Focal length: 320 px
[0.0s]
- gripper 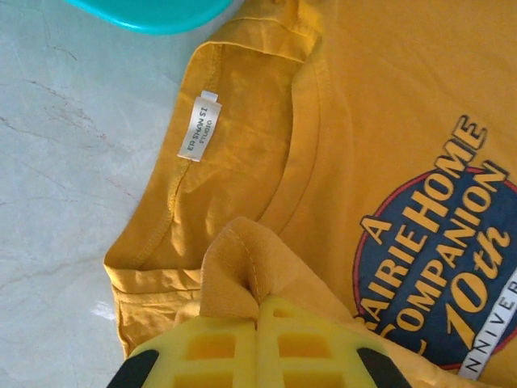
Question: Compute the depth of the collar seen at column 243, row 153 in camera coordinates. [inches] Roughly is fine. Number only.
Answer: 8

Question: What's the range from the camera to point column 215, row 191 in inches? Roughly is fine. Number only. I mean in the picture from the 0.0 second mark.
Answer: 8

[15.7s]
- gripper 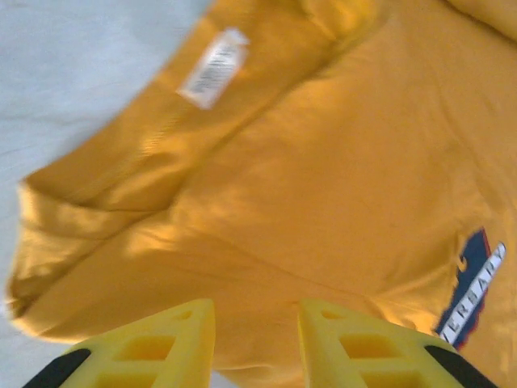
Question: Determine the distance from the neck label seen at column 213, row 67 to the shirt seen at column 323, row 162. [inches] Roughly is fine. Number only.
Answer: 3

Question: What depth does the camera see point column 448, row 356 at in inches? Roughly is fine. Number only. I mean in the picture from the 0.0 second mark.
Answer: 10

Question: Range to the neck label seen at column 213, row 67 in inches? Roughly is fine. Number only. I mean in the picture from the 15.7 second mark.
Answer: 7

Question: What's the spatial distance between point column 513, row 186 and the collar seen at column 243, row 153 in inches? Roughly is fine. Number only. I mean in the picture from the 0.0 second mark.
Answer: 8

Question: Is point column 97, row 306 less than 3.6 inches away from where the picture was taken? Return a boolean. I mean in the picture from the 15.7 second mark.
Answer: False

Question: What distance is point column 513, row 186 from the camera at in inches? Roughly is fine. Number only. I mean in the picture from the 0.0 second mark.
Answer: 9

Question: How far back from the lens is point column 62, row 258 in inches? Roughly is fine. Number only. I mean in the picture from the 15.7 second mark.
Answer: 6

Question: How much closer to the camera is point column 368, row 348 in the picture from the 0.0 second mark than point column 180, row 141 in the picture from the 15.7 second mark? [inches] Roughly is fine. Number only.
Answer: 4

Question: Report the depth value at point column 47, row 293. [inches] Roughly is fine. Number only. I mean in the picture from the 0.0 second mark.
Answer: 8

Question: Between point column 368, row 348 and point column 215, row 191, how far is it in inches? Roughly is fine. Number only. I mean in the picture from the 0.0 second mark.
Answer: 6

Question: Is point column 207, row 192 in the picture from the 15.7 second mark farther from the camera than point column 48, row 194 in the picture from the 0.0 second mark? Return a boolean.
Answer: False

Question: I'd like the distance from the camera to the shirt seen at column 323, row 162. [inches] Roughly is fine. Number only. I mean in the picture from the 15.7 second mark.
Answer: 8

